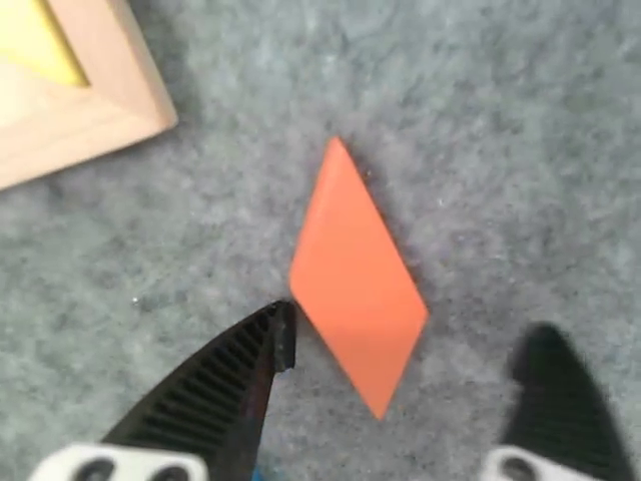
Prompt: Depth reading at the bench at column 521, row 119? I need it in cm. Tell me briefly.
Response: Somewhere near 9.8 cm.

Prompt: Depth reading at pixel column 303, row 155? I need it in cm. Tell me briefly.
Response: Somewhere near 9.8 cm.

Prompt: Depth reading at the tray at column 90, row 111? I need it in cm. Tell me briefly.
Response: Somewhere near 8.3 cm.

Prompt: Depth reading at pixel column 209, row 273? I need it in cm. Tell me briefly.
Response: Somewhere near 11.0 cm.

